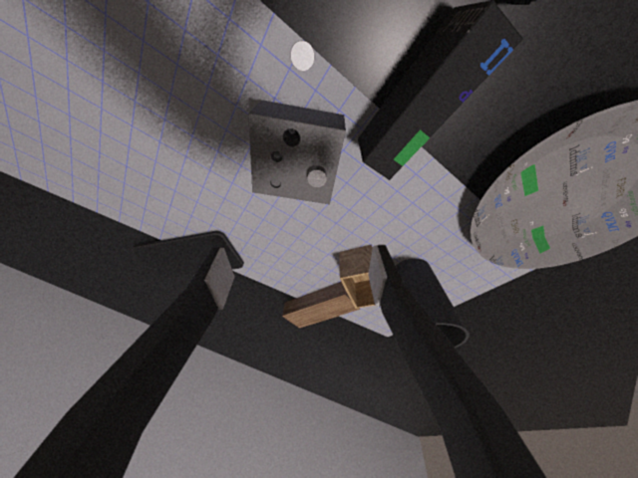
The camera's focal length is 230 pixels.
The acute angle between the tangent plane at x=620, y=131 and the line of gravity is 60°.
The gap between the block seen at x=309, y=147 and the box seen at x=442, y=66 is 0.017 m.
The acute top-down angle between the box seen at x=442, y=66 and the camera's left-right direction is 58°.
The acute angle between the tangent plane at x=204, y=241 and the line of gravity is 88°.
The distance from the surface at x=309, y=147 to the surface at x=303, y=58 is 0.070 m.
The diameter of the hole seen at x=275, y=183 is 0.011 m.
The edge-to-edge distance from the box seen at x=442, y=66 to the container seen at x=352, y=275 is 0.127 m.
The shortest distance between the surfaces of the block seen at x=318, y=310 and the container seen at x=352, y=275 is 0.010 m.
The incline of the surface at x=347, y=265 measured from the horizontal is 90°.
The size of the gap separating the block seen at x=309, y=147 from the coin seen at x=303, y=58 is 0.027 m.
